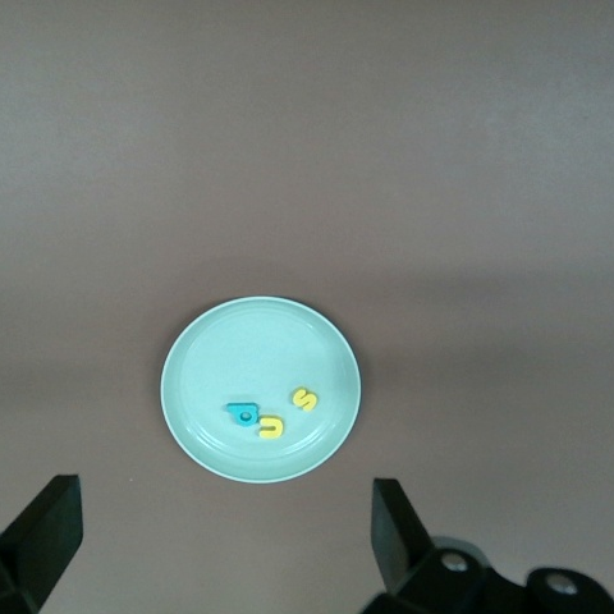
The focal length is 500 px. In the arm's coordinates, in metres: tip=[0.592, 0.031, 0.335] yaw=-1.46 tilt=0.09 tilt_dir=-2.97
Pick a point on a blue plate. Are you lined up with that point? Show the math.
Blue plate: at (256, 348)
Spot straight below the gripper: (247, 303)
Gap right in the image ≈ 0.008 m
Gap up in the image ≈ -0.049 m
Image right, in the arm's axes = (cos(yaw), sin(yaw)) = (cos(-1.46), sin(-1.46)) = (0.111, -0.994)
Image up, in the arm's axes = (-sin(yaw), cos(yaw)) = (0.994, 0.111)
Move = gap right × image right + gap up × image up = 0.008 × (0.111, -0.994) + (-0.049) × (0.994, 0.111) = (-0.048, -0.013) m
Goal = tip + move = (0.592, 0.031) + (-0.048, -0.013) = (0.544, 0.018) m
Length of the move = √((-0.048)² + (-0.013)²) = 0.050 m
Lined up (within 0.02 m)? 0.050 ≥ 0.02, so no
